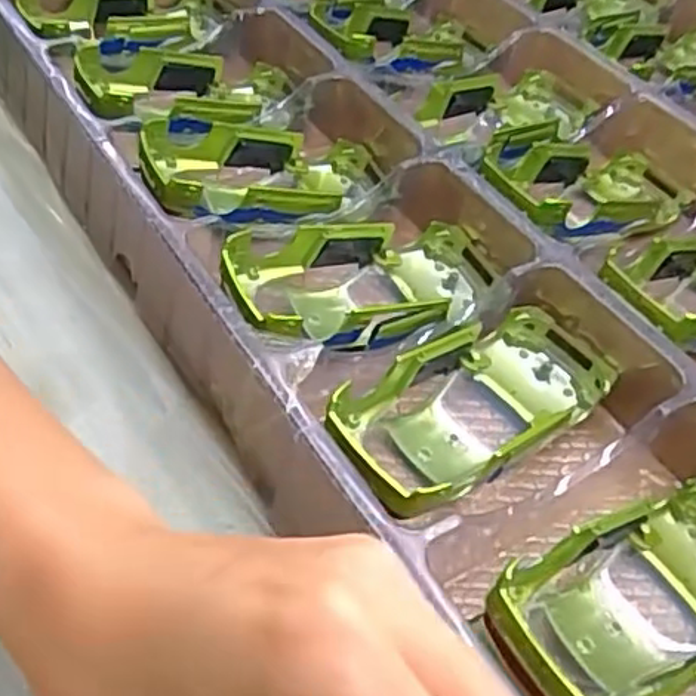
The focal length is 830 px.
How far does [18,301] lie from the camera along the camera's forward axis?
367mm

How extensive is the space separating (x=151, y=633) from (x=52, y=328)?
237 mm

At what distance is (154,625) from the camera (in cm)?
15.4

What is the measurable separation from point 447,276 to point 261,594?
277 millimetres

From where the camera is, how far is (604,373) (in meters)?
0.36

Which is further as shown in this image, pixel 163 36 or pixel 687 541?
pixel 163 36

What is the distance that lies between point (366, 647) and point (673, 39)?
0.57m

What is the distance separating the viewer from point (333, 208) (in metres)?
0.40

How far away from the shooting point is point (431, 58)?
0.52m

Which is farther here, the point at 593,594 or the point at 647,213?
the point at 647,213

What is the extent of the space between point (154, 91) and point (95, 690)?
36.4cm

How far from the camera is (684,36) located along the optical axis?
0.59 meters

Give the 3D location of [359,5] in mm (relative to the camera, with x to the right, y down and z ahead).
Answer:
(6, -224, 536)

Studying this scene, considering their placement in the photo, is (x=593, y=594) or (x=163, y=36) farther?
(x=163, y=36)

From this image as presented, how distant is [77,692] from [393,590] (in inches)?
2.49

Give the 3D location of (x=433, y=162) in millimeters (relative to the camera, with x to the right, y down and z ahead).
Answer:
(40, -90, 402)

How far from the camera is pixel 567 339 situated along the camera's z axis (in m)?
0.38

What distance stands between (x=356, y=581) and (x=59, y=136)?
0.35 metres

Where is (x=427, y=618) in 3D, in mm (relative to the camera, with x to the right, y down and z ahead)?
(14, 49, 159)

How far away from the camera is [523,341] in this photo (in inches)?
14.92

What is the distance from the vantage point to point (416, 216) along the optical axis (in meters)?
0.44
